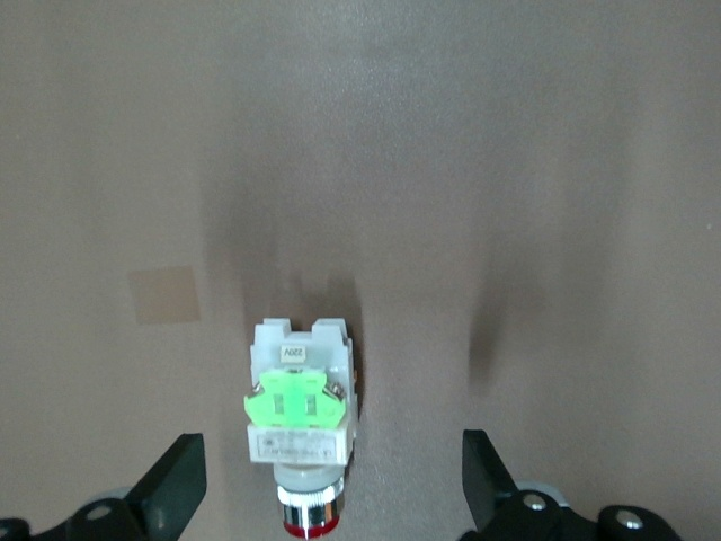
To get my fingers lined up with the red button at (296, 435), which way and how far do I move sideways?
left by 1.3 centimeters

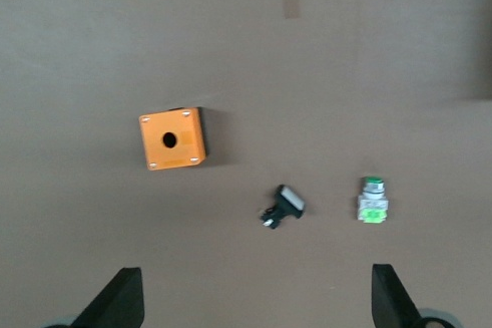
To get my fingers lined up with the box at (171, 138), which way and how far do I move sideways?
left by 14.4 centimeters

